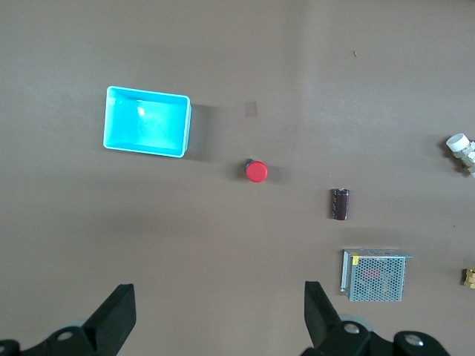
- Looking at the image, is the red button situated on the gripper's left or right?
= right
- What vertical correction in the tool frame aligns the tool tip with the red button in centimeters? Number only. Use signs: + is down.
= -5.0
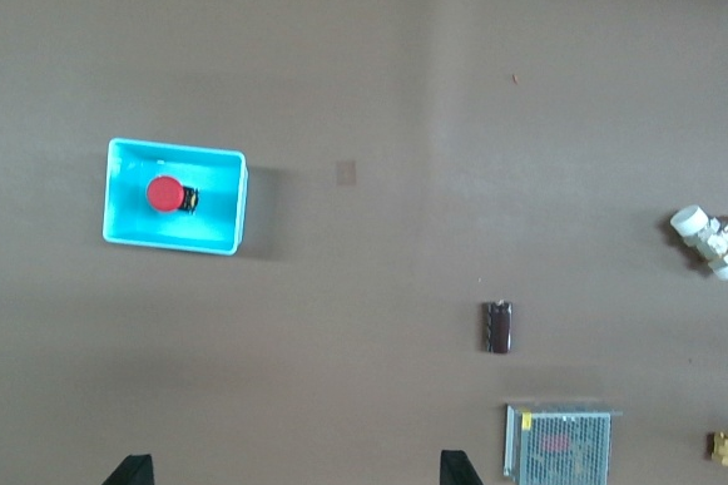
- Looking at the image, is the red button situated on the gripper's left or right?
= left
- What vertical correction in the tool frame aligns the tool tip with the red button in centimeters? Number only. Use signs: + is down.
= -12.4
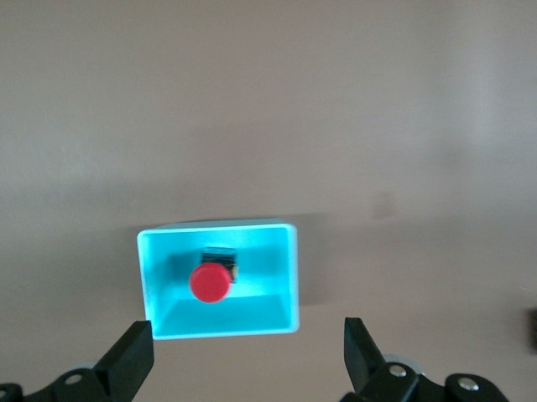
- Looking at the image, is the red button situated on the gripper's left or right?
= left
